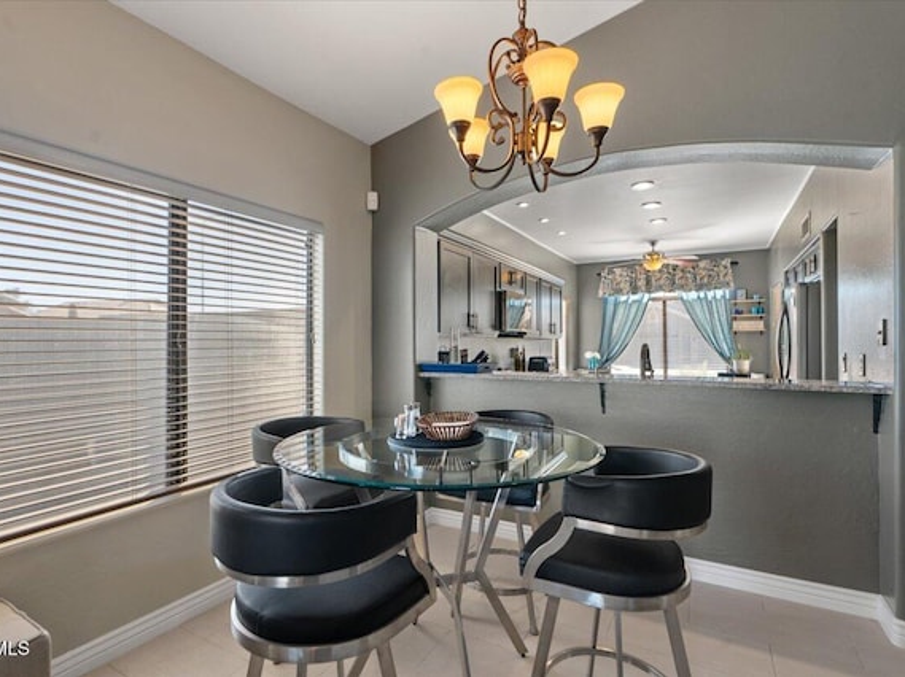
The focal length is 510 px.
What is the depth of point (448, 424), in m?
2.061
